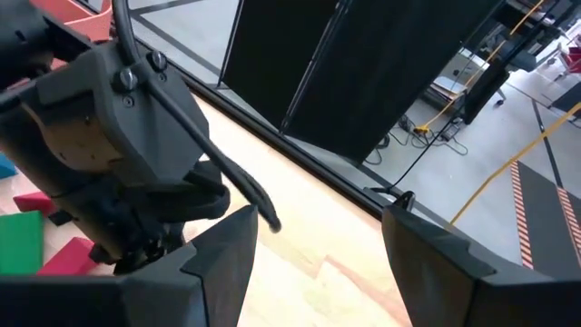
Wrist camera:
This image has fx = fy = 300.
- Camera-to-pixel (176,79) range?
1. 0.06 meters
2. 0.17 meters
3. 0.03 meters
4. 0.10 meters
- 2. 0.17 meters
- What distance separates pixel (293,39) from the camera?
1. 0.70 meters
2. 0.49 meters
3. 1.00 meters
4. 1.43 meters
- 4. 1.43 meters
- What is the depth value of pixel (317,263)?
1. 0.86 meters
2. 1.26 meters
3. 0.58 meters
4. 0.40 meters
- 4. 0.40 meters
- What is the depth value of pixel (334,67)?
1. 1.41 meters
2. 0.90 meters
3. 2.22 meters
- 1. 1.41 meters
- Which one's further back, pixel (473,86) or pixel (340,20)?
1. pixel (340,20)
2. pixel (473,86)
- 2. pixel (473,86)
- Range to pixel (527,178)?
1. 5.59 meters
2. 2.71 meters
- 2. 2.71 meters
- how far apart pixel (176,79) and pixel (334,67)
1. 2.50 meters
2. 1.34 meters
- 2. 1.34 meters
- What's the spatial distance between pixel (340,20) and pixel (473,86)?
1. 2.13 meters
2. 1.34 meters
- 1. 2.13 meters
